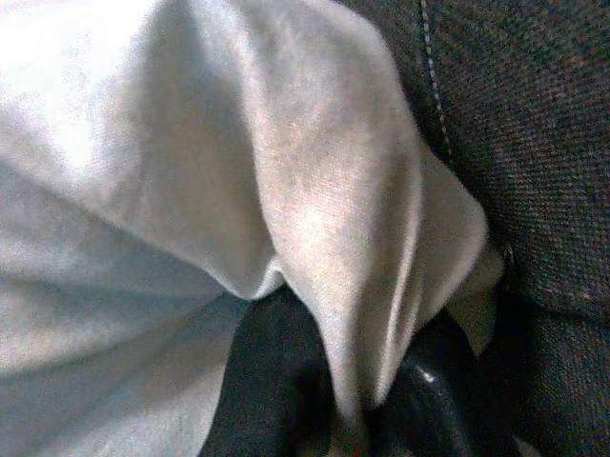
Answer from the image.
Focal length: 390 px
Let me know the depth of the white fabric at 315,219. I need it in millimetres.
Measured from the camera, the white fabric at 315,219 is 58 mm away.
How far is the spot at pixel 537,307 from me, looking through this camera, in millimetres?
In this image, the depth of the spot at pixel 537,307 is roughly 82 mm.
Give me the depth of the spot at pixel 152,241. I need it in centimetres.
Measured from the camera, the spot at pixel 152,241 is 6.0 cm away.
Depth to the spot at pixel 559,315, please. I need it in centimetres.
Along the camera's viewing axis, the spot at pixel 559,315 is 8.0 cm out.
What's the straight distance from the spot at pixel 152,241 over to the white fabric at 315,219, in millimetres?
The spot at pixel 152,241 and the white fabric at 315,219 sit about 26 mm from each other.
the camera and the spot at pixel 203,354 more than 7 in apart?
no
